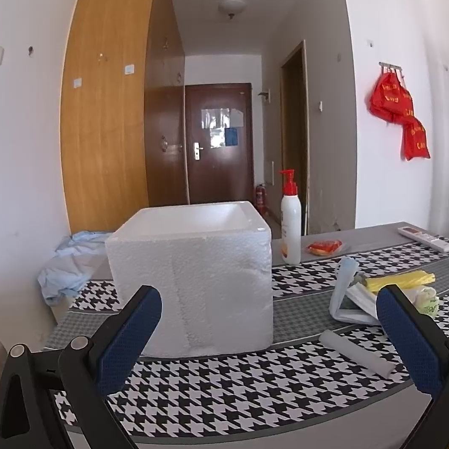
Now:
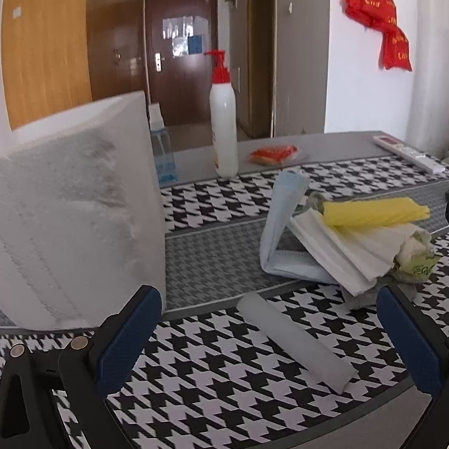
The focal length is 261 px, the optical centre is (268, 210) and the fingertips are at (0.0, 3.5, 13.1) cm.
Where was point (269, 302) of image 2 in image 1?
[338, 336]
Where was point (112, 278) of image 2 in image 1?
[251, 318]
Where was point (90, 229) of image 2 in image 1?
[249, 285]
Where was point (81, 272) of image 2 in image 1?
[230, 312]
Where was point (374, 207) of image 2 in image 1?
[399, 278]
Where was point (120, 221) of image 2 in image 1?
[268, 282]
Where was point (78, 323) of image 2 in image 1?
[205, 351]
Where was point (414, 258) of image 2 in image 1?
[423, 302]
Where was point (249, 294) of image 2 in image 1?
[325, 332]
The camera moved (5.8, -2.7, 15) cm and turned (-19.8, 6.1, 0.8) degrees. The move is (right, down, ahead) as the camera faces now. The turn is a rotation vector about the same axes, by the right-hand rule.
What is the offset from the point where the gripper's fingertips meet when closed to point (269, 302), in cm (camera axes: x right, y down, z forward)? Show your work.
Same point in image 1: (338, 336)
Lens distortion: too large to triangulate
Depth by eye ~ 20.7 cm
Right of the camera ~ 0.1 cm
Down from the camera ~ 7.6 cm
From the fingertips = (right, down, depth) - fingertips = (0.1, 7.6, 20.7) - (0.0, 3.5, 13.1) = (0.1, 4.1, 7.6) cm
Would the fingertips close on that exact spot? no
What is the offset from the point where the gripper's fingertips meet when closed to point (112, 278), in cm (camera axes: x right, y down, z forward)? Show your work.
Same point in image 1: (251, 318)
Lens distortion: too large to triangulate
Depth by eye ~ 15.3 cm
Right of the camera ~ -10.8 cm
Down from the camera ~ 4.7 cm
From the fingertips = (right, down, depth) - fingertips = (-10.8, 4.7, 15.3) - (0.0, 3.5, 13.1) = (-10.8, 1.2, 2.2) cm
Would the fingertips close on that exact spot? no
